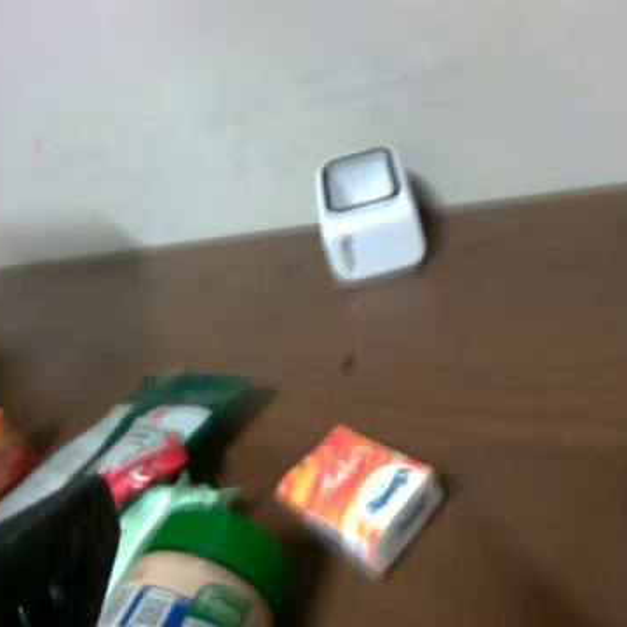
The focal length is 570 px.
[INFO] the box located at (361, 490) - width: 2.8 in
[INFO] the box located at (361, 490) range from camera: 11.1 in
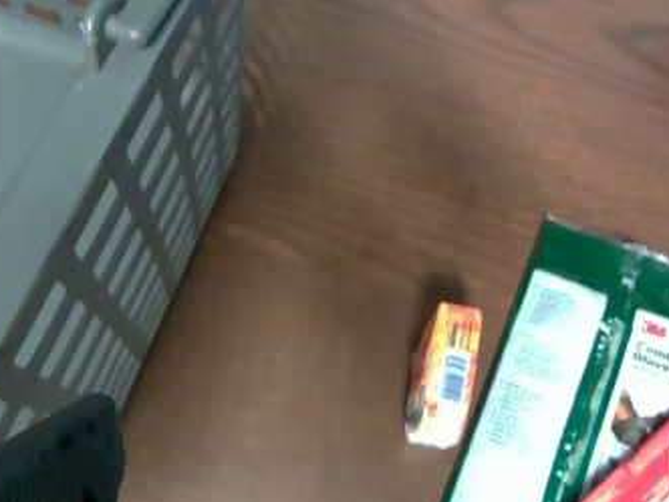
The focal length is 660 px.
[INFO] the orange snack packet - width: 1.3 in
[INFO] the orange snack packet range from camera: 14.3 in
